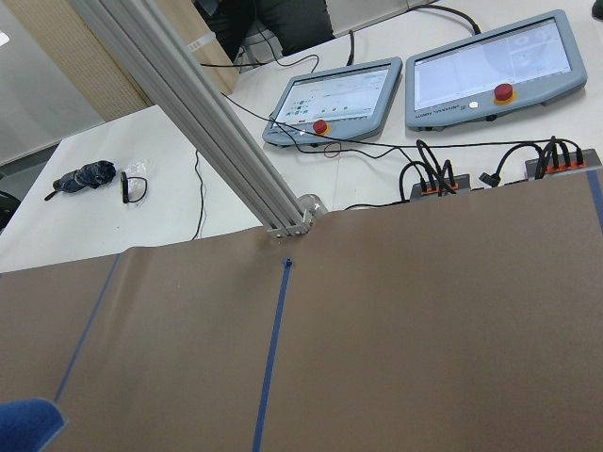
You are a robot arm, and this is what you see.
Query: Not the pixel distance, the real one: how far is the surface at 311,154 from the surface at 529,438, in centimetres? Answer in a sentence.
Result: As the crow flies, the surface at 311,154 to the surface at 529,438 is 67.5 cm.
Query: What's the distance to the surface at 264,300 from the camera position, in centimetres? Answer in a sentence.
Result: From the lens, the surface at 264,300 is about 63.4 cm away.
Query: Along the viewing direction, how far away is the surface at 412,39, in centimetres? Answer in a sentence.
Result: From the viewpoint of this photo, the surface at 412,39 is 102.5 cm away.
